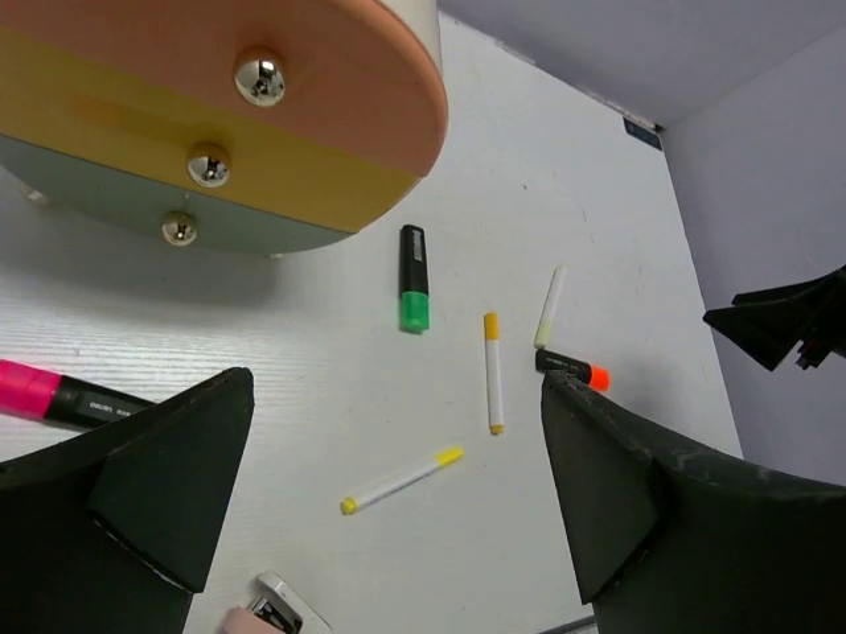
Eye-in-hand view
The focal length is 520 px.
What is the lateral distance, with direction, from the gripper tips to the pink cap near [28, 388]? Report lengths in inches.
Something like 8.5 inches left.
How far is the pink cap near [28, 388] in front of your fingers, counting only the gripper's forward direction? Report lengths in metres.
The pink cap near [28, 388] is 0.073 metres ahead.
